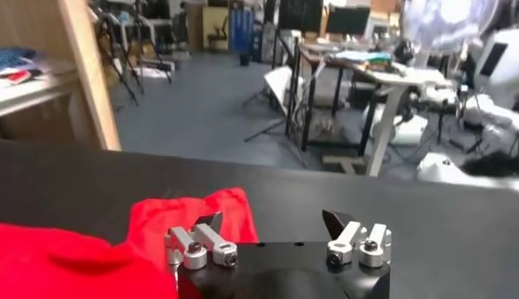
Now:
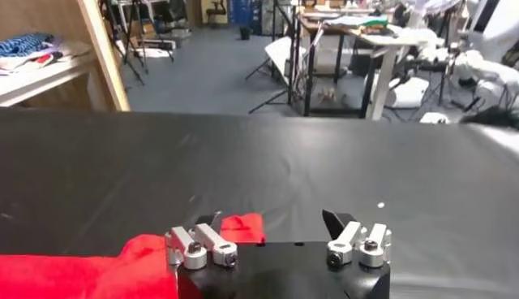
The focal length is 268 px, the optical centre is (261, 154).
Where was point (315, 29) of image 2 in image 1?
[317, 62]
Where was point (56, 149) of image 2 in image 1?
out of view
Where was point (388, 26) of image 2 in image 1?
[393, 64]
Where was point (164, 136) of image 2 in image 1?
[136, 192]
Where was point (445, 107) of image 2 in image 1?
[444, 146]
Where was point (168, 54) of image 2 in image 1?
[166, 75]
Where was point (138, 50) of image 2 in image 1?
[135, 69]
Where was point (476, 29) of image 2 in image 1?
[482, 73]
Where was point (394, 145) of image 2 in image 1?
[435, 221]
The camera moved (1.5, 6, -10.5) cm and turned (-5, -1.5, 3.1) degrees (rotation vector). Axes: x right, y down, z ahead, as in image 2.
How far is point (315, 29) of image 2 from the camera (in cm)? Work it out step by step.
Same point in image 1: (317, 62)
Lens distortion: small
With the camera's turn undone = (317, 62) rotated by (5, 1.5, -3.1) degrees = (321, 31)
Parallax in x = 321 − 315 = 6 px, too small to triangulate
Depth by eye ≈ 189.3 cm
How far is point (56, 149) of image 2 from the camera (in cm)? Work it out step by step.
Same point in image 1: out of view, so can't triangulate
Depth by eye ≈ 44.5 cm
